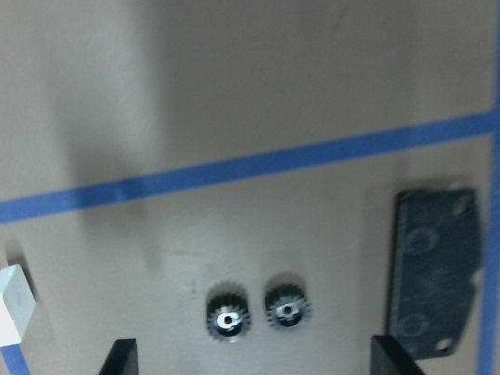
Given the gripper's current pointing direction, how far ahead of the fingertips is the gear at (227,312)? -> approx. 4.3cm
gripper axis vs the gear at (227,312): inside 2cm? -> yes
